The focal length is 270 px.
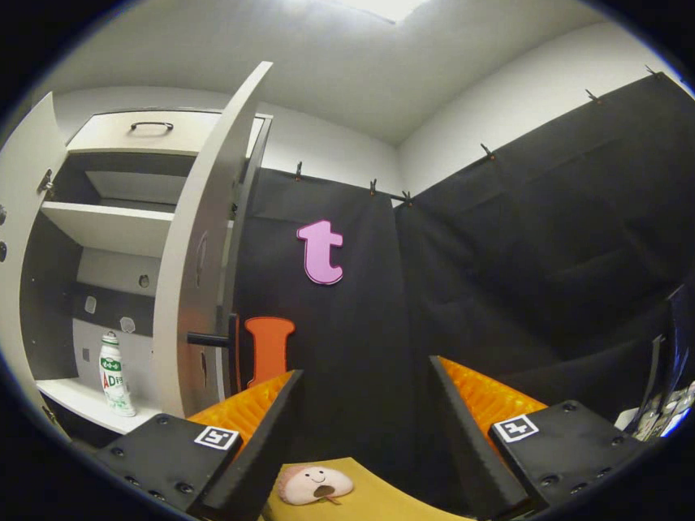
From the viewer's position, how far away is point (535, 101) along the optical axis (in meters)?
1.019

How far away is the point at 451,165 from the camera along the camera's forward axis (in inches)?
61.27

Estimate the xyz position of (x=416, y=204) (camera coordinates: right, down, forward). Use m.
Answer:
(0.334, -0.308, 1.192)

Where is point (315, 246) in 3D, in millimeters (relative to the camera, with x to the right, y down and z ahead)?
(-118, -59, 950)

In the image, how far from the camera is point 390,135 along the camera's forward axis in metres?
2.168

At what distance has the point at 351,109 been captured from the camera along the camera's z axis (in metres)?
1.879

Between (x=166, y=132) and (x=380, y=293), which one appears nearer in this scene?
(x=166, y=132)

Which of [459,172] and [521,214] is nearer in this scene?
[521,214]

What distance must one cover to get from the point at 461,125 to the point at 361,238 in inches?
53.93

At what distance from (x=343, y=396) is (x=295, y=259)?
580 mm

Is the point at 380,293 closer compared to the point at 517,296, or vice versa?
the point at 517,296

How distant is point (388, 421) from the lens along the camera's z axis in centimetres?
81.1

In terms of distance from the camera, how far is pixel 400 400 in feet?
2.817

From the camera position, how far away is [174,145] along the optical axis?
387mm

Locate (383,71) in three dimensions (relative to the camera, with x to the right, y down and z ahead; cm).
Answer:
(25.8, -163.7, 147.2)

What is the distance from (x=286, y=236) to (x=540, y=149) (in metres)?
1.042

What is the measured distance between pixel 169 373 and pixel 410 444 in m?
1.093

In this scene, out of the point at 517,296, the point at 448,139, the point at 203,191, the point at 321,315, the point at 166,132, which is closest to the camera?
the point at 203,191

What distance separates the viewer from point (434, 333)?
88.0 centimetres

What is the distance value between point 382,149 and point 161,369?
7.871ft

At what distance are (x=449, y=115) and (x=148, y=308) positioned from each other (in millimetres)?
2276

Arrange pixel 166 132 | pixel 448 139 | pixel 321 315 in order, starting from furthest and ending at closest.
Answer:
1. pixel 448 139
2. pixel 321 315
3. pixel 166 132

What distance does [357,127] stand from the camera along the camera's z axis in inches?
82.43
